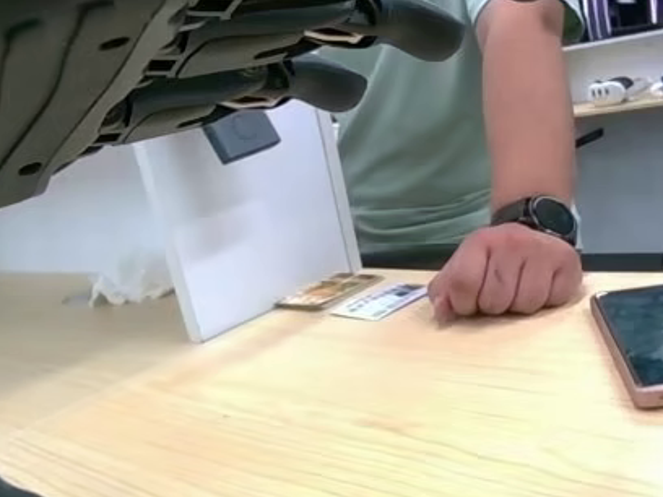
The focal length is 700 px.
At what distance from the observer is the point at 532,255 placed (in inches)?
18.75

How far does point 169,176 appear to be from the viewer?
1.788ft

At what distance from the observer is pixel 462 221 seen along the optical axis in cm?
87.6

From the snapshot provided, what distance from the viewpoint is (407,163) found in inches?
34.92

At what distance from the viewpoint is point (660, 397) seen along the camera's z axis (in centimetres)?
30.5

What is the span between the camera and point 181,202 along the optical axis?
55.0 centimetres

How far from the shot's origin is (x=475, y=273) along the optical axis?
1.553 ft

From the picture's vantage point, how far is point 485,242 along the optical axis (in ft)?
1.60

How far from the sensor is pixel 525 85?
61.8cm
